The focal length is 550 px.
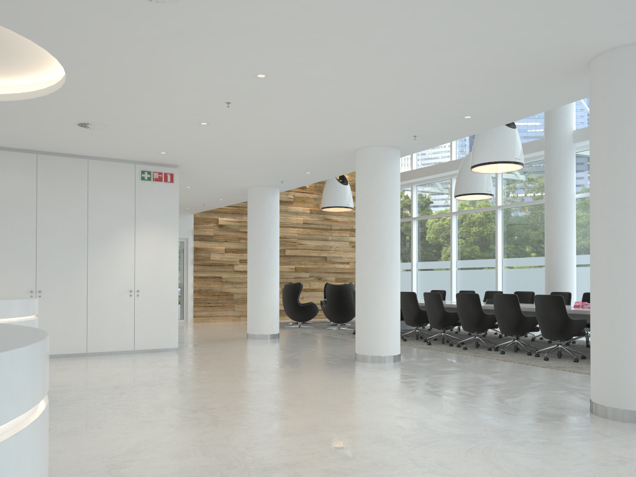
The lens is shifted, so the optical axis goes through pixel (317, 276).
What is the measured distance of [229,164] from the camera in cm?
912

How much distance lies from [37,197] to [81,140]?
50.8 inches

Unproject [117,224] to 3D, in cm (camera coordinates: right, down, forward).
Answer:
(-318, -83, 873)

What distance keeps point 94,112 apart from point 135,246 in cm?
290

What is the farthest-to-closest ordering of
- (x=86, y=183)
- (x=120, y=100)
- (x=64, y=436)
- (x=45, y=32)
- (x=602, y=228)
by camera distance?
1. (x=86, y=183)
2. (x=120, y=100)
3. (x=602, y=228)
4. (x=45, y=32)
5. (x=64, y=436)

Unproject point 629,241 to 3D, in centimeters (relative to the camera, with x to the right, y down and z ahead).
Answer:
(255, -29, 451)

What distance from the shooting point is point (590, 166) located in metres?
4.86

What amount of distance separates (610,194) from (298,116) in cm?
349

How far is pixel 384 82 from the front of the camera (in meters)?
5.39

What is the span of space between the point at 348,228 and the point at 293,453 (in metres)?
14.9

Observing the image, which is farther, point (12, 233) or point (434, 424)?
point (12, 233)

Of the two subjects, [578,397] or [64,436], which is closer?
[64,436]

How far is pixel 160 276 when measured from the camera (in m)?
9.04

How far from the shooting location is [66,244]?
27.5 ft

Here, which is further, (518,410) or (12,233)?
(12,233)

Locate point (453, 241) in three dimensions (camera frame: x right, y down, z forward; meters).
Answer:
(3.94, -1.03, 15.97)

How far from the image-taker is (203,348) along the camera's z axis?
9.51 m

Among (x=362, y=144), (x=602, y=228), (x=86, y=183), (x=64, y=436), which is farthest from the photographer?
(x=86, y=183)

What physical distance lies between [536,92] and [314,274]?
12300 millimetres

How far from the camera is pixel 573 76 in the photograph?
524 centimetres

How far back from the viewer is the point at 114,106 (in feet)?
20.1

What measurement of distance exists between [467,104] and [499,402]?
10.5 ft

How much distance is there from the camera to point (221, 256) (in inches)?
632
